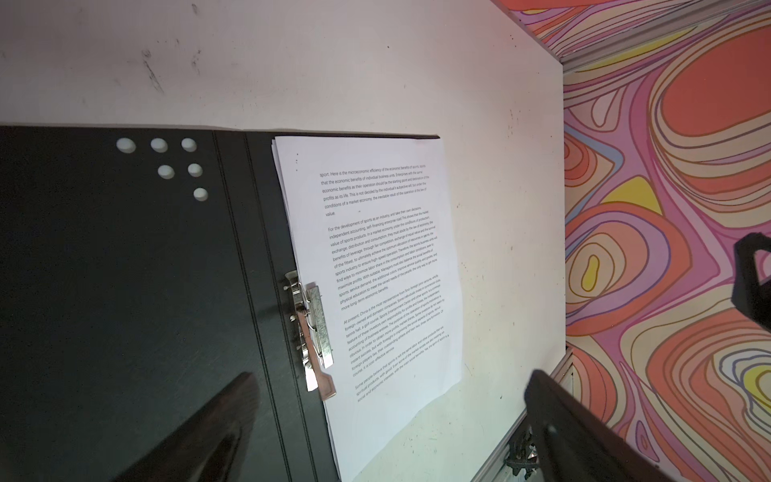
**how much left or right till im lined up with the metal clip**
6.0 cm to the left.

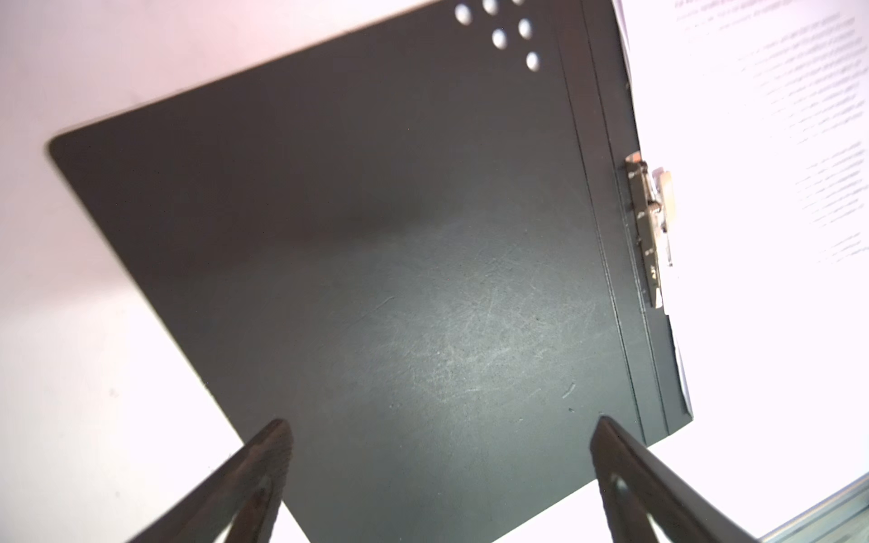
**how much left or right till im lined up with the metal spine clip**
13.3 cm to the right.

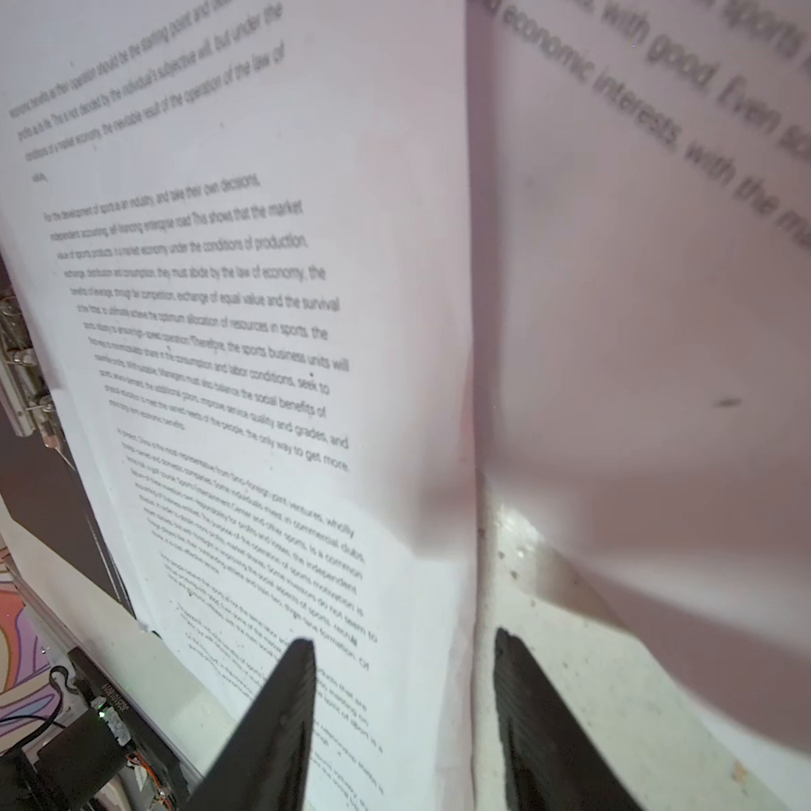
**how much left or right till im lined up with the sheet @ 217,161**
4.0 cm to the left.

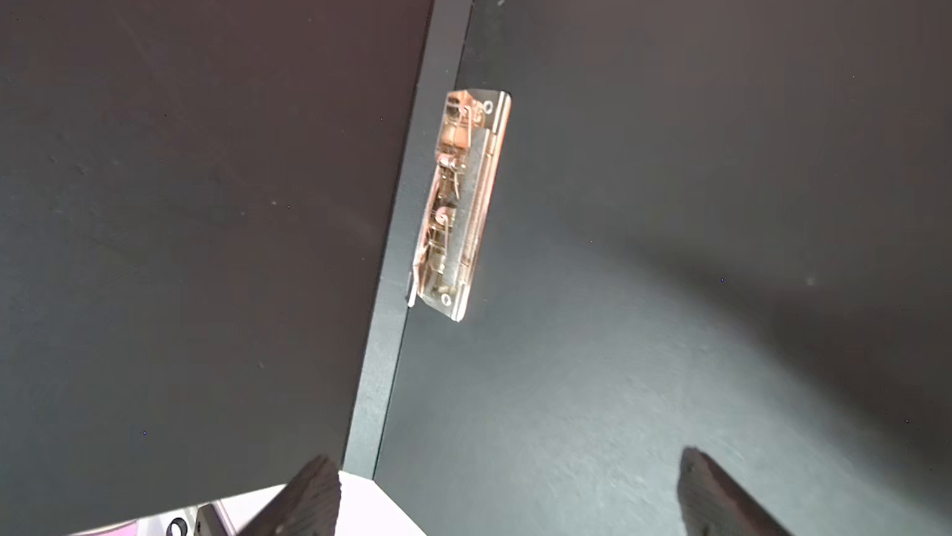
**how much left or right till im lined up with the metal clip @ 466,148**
1.6 cm to the left.

